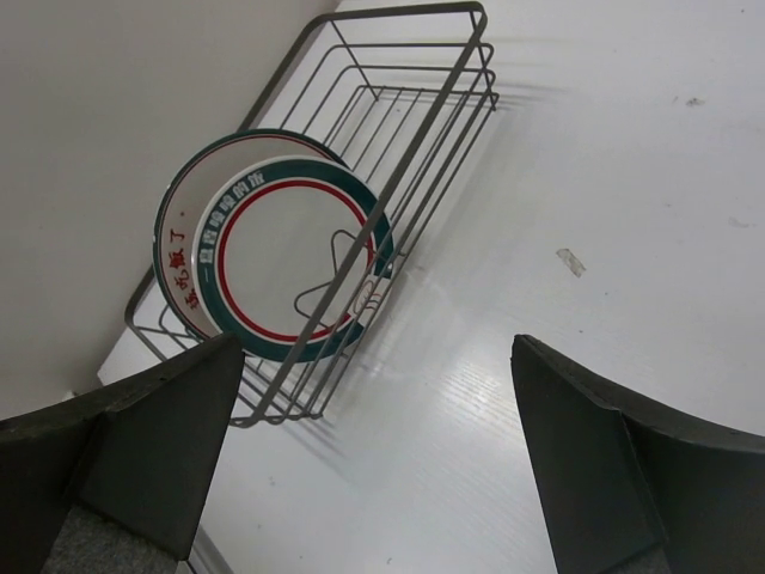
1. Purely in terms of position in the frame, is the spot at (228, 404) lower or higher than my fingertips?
lower
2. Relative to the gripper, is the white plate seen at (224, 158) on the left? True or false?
true
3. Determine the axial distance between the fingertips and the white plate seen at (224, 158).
around 9.0 inches
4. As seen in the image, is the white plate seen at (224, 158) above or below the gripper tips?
above
